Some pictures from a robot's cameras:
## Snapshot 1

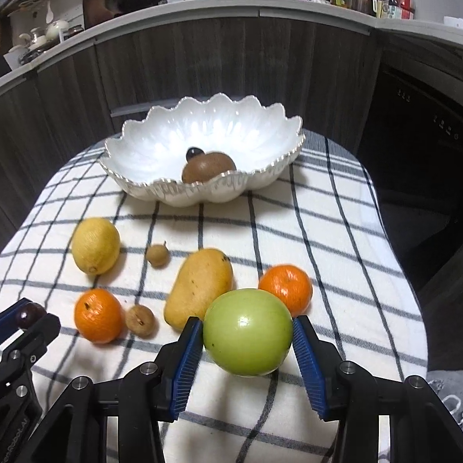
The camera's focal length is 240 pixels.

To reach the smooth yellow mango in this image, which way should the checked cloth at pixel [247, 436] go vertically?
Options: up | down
up
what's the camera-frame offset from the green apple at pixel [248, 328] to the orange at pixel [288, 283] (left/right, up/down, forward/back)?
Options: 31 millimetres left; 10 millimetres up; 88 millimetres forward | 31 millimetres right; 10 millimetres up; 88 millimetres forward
31 millimetres right; 10 millimetres up; 88 millimetres forward
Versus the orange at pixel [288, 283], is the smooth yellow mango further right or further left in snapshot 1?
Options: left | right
left
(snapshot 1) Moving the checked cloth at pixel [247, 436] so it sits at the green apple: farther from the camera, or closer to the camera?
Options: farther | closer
closer
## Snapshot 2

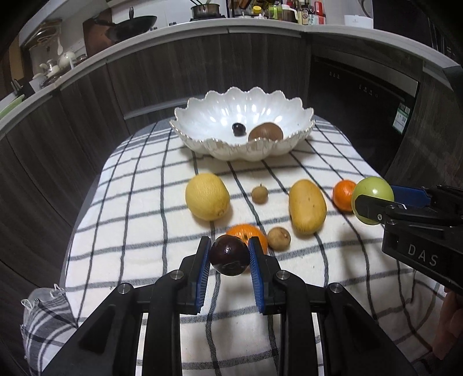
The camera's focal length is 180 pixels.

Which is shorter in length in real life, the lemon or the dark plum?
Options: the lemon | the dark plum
the dark plum
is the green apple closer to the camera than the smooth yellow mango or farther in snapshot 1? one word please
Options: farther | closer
closer
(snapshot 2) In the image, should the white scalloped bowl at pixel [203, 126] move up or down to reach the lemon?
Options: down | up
down
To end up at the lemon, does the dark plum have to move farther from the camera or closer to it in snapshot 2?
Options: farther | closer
farther
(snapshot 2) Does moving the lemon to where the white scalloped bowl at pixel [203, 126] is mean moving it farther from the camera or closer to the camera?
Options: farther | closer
farther
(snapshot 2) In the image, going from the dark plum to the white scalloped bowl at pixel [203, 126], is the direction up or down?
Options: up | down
up
